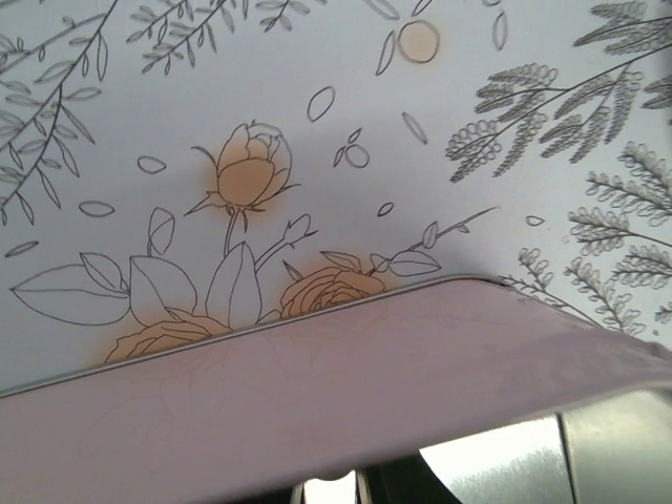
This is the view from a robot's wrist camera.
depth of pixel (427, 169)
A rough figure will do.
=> 10 cm
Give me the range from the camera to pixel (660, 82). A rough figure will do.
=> 11 cm
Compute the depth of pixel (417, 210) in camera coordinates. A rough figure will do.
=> 11 cm
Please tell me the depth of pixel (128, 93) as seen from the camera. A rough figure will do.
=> 10 cm
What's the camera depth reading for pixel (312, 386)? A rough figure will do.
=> 8 cm
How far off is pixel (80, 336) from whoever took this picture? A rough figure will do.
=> 10 cm
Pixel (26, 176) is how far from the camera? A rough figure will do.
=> 10 cm
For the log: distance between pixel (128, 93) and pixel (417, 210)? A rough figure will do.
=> 7 cm
